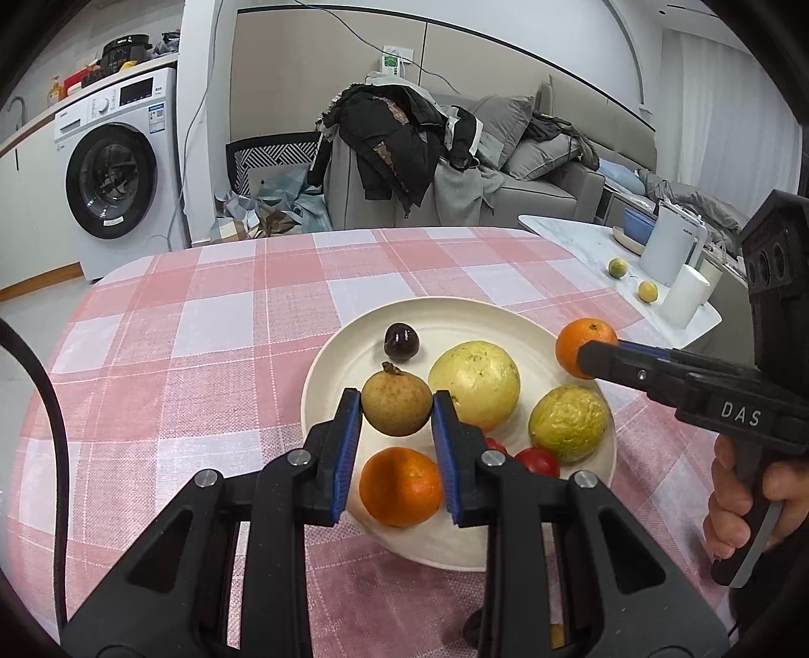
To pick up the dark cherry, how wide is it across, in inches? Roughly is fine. 1
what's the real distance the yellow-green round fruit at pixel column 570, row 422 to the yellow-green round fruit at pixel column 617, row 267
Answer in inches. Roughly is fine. 25
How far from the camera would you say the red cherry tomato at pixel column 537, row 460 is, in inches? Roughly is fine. 5
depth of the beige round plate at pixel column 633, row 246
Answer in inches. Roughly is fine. 31
